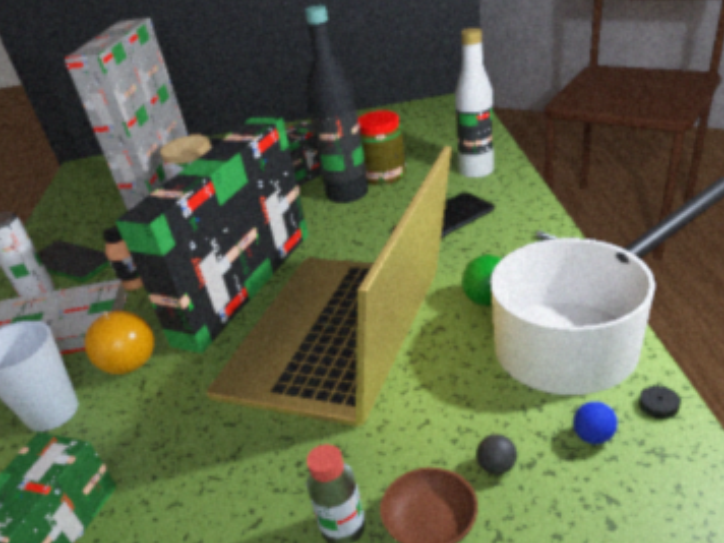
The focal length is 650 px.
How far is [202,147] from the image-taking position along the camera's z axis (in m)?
1.079

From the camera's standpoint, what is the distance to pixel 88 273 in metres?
1.054

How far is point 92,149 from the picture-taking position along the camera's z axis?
58.75 inches

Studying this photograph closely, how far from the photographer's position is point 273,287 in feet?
3.143

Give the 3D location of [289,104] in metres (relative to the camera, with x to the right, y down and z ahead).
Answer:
(-0.156, -0.362, 1.482)

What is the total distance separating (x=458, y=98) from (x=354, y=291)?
0.404 meters

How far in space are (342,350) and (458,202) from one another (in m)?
0.392

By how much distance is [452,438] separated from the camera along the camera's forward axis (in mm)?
670

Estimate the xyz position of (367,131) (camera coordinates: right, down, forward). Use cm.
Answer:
(1.0, -23.3, 112.8)

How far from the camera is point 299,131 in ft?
4.015

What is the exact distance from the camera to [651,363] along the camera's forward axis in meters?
0.720

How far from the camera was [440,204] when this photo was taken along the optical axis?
830mm

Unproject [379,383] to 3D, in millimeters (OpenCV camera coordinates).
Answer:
(21, 127, 729)

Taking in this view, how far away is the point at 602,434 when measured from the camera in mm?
613
